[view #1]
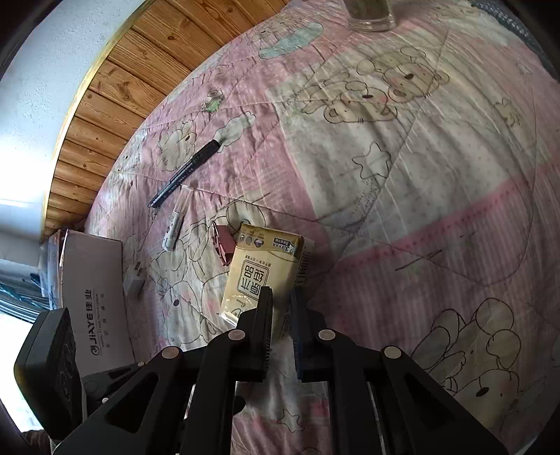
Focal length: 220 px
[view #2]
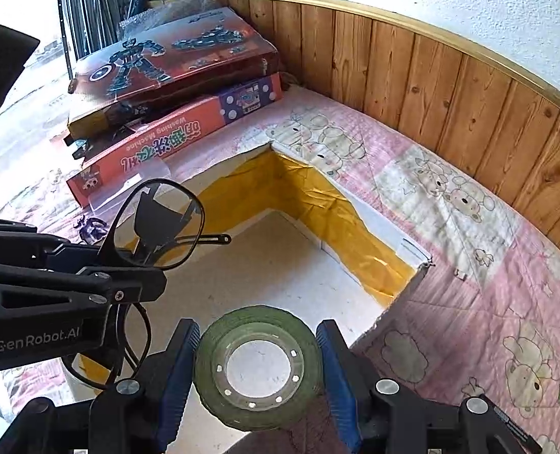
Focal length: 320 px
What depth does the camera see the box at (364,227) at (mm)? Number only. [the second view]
306
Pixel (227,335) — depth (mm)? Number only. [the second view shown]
111
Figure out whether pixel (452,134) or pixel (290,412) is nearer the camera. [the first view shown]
pixel (452,134)
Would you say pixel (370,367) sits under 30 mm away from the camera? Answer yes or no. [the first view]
no
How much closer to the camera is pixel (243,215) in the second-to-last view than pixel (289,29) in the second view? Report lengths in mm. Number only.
443
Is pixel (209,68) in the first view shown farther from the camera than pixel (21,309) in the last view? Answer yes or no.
yes
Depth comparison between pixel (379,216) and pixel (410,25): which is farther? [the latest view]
pixel (410,25)
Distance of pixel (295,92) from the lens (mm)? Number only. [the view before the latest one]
187
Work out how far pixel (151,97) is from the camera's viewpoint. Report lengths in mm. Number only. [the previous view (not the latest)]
380
